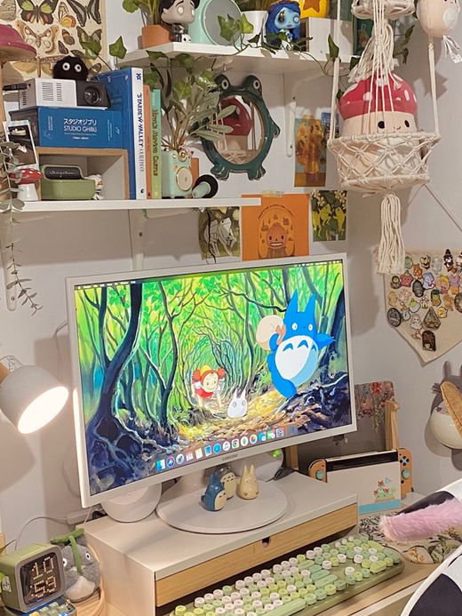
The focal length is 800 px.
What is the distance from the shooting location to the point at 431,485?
2030 mm

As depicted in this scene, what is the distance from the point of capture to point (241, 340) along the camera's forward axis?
156 centimetres

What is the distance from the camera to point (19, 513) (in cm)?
162

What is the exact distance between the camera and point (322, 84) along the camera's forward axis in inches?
80.4

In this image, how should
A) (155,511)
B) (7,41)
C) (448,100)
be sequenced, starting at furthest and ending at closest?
1. (448,100)
2. (155,511)
3. (7,41)

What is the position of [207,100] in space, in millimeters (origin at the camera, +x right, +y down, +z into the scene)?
(-49, -433, 1663)

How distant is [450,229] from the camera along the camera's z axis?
6.28 ft

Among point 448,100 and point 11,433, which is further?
point 448,100

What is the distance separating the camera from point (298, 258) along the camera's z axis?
1.65 m

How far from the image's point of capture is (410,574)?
5.03 feet

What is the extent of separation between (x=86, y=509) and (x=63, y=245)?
0.55 m

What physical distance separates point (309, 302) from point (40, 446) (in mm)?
631

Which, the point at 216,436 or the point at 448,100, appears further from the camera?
the point at 448,100

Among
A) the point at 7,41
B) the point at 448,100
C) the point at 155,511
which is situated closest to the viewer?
the point at 7,41

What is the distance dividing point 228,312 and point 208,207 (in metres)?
0.24

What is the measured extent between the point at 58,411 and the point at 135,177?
0.46 metres

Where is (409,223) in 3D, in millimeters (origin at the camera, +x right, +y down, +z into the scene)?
(454, -215, 2019)

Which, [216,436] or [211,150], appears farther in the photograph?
[211,150]

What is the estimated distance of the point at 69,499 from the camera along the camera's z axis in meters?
1.69

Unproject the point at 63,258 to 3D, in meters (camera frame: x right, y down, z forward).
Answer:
(-0.34, -0.10, 1.64)

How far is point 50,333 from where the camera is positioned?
1.64 m

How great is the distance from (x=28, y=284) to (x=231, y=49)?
63 cm

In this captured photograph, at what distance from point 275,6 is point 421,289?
761mm
